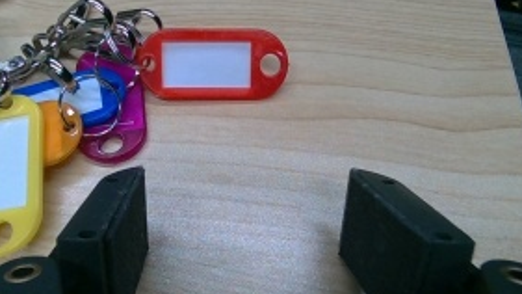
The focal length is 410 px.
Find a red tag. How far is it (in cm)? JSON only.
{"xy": [207, 64], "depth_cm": 13.0}
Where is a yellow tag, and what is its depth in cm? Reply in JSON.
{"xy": [4, 194], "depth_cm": 10.7}
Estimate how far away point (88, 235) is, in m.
0.069
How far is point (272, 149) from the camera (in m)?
0.126
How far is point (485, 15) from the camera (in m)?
0.156
